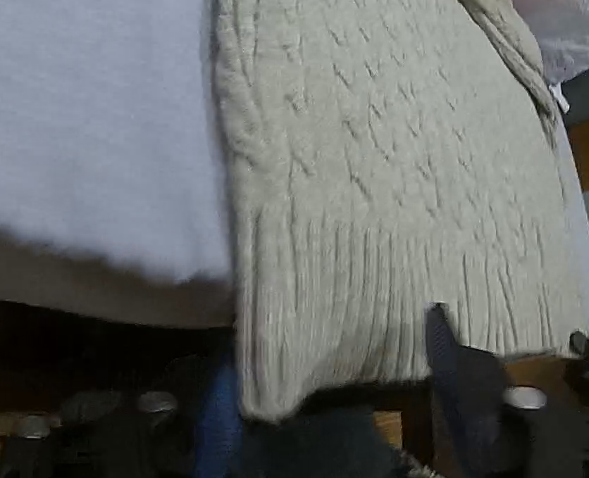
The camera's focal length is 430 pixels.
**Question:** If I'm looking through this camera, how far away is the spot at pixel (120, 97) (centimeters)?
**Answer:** Approximately 7.9 cm.

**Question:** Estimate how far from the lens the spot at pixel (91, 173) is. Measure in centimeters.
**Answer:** Estimated at 7.2 cm.

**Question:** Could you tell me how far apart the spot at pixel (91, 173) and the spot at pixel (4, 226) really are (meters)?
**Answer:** It comes to 0.019 m.

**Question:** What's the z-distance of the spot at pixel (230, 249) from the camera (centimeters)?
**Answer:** 9.4 cm or so.

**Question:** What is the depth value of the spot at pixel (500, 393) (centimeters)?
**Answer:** The depth is 7.8 cm.

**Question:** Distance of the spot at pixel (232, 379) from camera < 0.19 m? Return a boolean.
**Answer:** true

